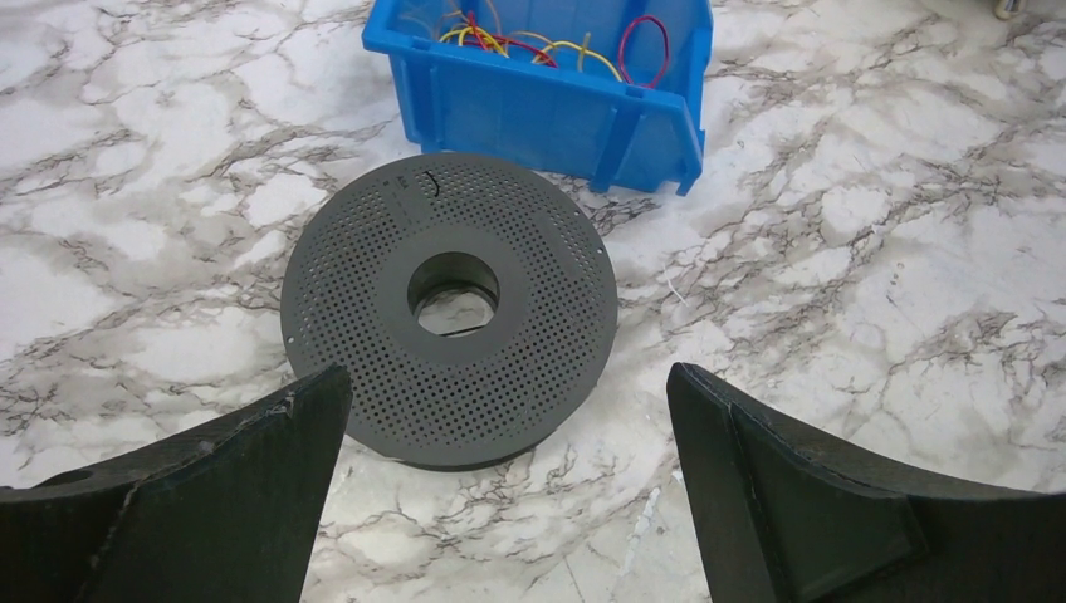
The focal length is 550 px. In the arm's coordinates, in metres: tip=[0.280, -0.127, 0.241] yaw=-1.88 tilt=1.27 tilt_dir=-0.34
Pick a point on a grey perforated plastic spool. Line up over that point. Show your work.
Grey perforated plastic spool: at (449, 220)
Spot straight below the gripper: (493, 457)
Error right in the picture: about -0.032 m
Error up in the picture: about 0.143 m
Picture right, in the arm's axes = (cos(yaw), sin(yaw)) = (cos(-1.88), sin(-1.88)) = (-0.304, -0.953)
Picture up, in the arm's axes = (-sin(yaw), cos(yaw)) = (0.953, -0.304)
Move = error right * picture right + error up * picture up = -0.032 * (-0.304, -0.953) + 0.143 * (0.953, -0.304) = (0.146, -0.013) m
New position = tip + move = (0.280, -0.127) + (0.146, -0.013) = (0.426, -0.140) m
Distance to move = sqrt(0.146^2 + (-0.013)^2) = 0.147 m
Lined up before the move (within 0.02 m)? 0.147 >= 0.02, so no
